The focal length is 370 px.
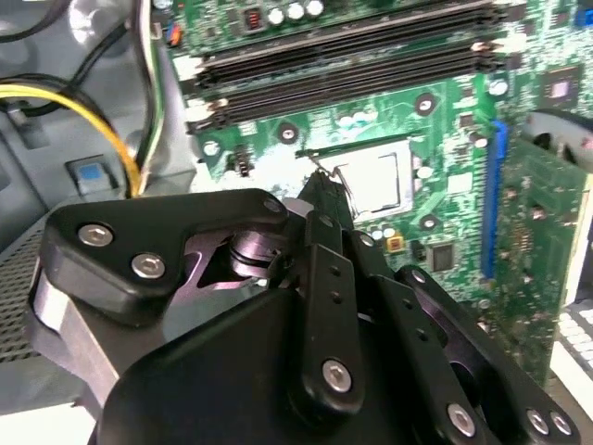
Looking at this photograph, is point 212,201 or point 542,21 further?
point 542,21

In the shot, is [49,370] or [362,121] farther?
[362,121]

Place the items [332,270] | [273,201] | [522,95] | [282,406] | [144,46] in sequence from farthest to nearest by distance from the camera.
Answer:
[522,95] → [144,46] → [273,201] → [332,270] → [282,406]

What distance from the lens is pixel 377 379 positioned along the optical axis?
0.076 m

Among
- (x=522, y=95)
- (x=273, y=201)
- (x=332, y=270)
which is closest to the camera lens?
(x=332, y=270)

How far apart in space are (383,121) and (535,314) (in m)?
0.134

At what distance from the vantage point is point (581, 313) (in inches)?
10.14

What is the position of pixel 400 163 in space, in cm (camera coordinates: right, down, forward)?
(6.0, -3.3, 21.0)

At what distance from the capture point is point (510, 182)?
0.197 m

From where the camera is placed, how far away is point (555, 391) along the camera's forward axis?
0.707ft

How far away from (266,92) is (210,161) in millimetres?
51

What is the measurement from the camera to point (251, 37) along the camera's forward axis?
0.176 m

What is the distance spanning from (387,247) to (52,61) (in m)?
0.215

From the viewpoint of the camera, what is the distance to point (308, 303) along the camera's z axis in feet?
0.256

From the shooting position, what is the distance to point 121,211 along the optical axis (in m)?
0.080

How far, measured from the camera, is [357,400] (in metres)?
0.061

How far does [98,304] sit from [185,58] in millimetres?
148

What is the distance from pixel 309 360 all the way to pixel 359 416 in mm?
15

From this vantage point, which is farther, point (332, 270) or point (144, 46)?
point (144, 46)

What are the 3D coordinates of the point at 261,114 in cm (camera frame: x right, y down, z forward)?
(-1.8, -5.6, 19.4)

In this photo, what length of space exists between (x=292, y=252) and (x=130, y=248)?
0.052m

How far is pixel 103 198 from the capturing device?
217 mm

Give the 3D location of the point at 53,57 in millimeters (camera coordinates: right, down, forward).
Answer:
(-126, -85, 188)
